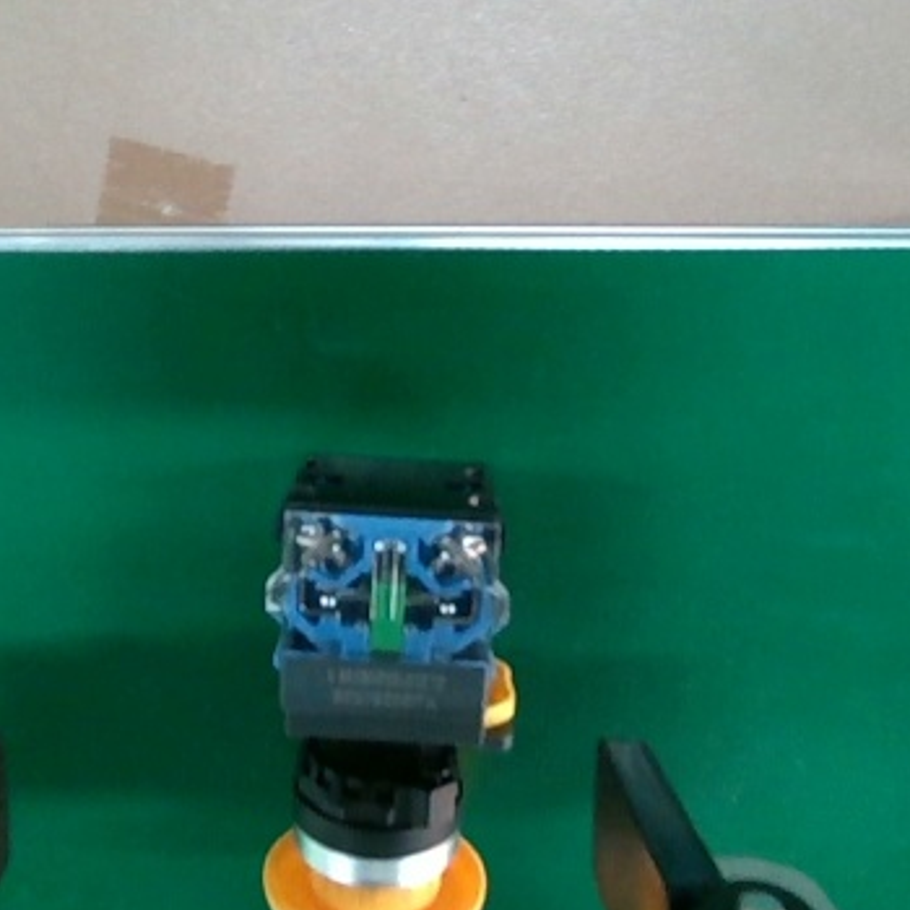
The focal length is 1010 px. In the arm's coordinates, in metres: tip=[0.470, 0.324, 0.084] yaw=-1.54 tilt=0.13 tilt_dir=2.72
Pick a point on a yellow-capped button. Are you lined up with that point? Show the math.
Yellow-capped button: at (383, 679)
Going straight down, the gripper lands at: (309, 763)
Gap right in the picture ≈ 0.013 m
Gap up in the picture ≈ 0.023 m
Picture right, in the arm's axes = (cos(yaw), sin(yaw)) = (cos(-1.54), sin(-1.54)) = (0.031, -1.000)
Picture up, in the arm's axes = (-sin(yaw), cos(yaw)) = (1.000, 0.031)
Move = gap right · picture right + gap up · picture up = 0.013 · (0.031, -1.000) + 0.023 · (1.000, 0.031) = (0.023, -0.012) m
Goal = tip + move = (0.470, 0.324) + (0.023, -0.012) = (0.493, 0.312) m
Distance to move = √(0.023² + (-0.012)²) = 0.026 m
Lined up (within 0.02 m)? 0.026 ≥ 0.02, so no
